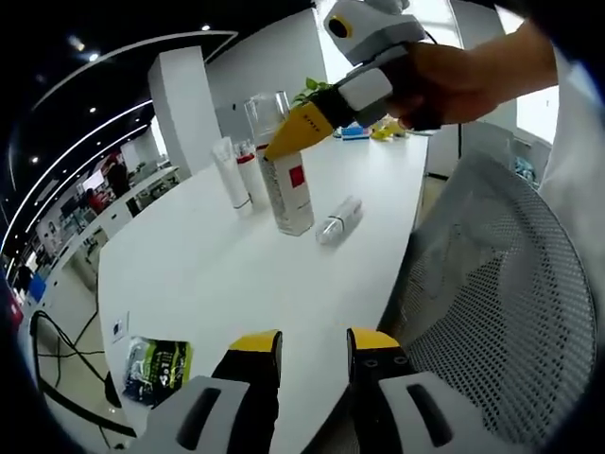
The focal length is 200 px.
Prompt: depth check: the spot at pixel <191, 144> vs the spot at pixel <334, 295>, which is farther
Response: the spot at pixel <191, 144>

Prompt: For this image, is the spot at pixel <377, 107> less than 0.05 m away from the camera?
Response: nope

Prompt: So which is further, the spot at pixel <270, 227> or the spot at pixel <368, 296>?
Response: the spot at pixel <270, 227>

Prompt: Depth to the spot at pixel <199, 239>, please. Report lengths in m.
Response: ~0.401 m

